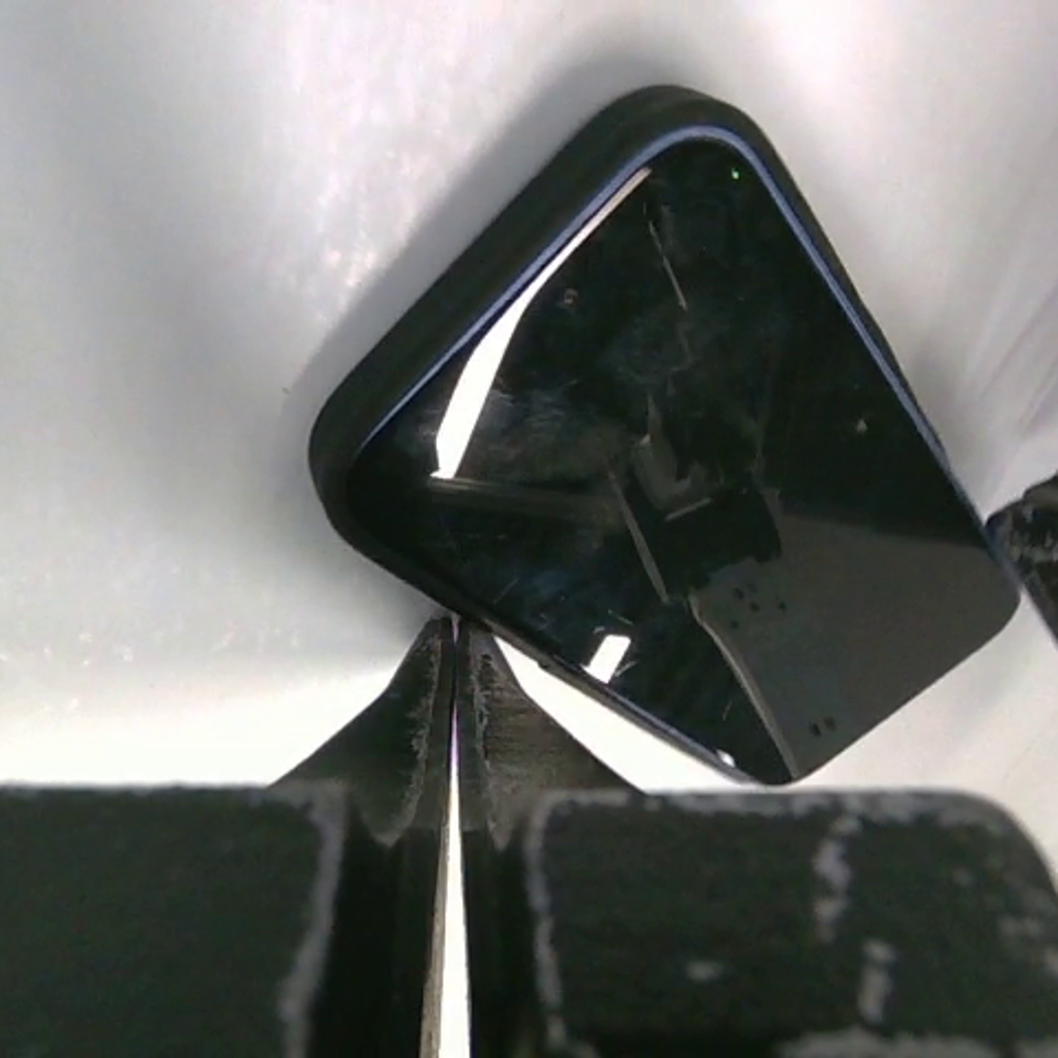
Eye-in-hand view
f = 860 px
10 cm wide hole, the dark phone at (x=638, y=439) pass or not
yes
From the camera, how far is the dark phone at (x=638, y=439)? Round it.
13 cm.
